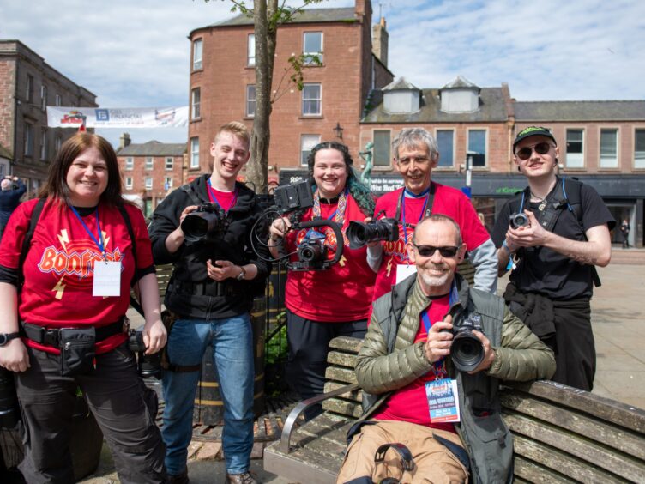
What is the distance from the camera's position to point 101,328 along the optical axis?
87.1 inches

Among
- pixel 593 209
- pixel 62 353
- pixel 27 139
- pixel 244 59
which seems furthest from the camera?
pixel 27 139

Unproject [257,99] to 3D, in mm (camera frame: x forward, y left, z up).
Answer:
(4983, 634, 1396)

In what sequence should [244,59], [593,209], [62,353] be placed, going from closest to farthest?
1. [62,353]
2. [593,209]
3. [244,59]

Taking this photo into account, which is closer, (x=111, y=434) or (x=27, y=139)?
(x=111, y=434)

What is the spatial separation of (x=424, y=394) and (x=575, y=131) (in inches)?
1164

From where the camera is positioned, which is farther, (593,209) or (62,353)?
(593,209)

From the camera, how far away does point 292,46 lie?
27587mm

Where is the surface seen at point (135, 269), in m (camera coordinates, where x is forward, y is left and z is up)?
(2.43, 0.90, -0.13)

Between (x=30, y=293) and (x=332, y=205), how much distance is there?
1.61 meters

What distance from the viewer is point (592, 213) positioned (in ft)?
8.37

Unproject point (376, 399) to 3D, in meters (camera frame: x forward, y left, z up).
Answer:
(2.31, -0.25, -0.71)

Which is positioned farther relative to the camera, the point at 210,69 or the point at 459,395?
the point at 210,69

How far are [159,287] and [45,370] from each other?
9.78 ft

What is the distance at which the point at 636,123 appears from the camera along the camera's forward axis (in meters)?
27.3

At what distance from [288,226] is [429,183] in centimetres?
83

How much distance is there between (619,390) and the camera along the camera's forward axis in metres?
4.64

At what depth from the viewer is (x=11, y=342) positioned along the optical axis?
2049 mm

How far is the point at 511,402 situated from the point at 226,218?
1597 mm

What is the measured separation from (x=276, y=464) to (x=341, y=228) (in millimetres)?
1249

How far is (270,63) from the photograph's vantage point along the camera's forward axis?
5.20 meters

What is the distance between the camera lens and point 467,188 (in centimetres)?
1061

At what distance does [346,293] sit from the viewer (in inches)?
114
